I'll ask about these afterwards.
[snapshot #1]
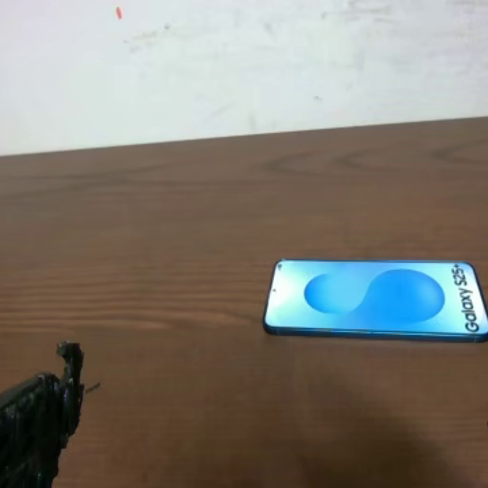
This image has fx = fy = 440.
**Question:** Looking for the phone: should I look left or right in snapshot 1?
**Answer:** Right

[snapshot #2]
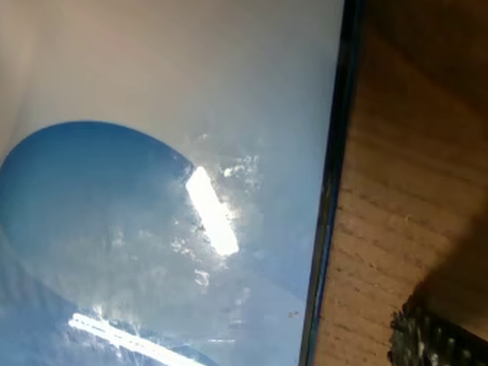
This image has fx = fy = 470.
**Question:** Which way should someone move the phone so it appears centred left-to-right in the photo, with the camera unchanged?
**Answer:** Right

